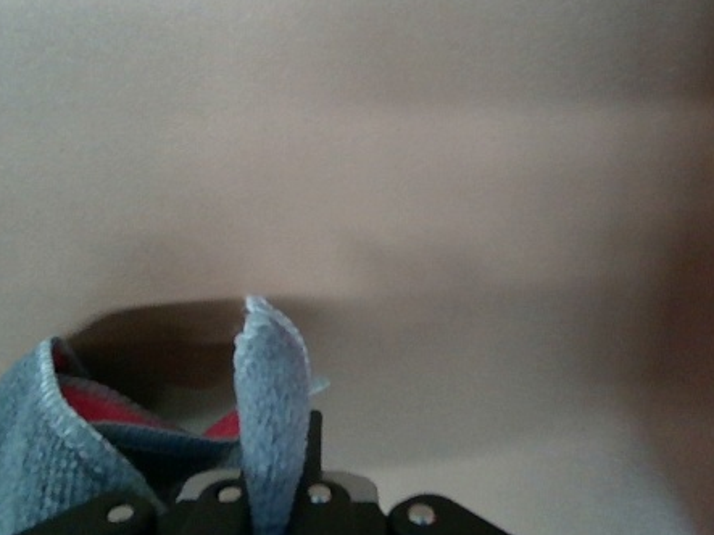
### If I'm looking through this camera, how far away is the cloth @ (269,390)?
Approx. 0.125 metres

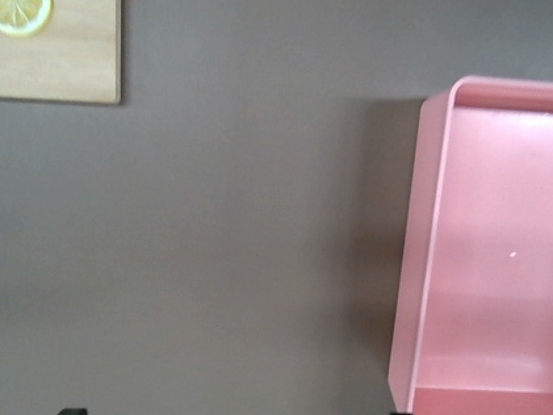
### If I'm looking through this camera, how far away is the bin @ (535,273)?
Approx. 0.523 metres

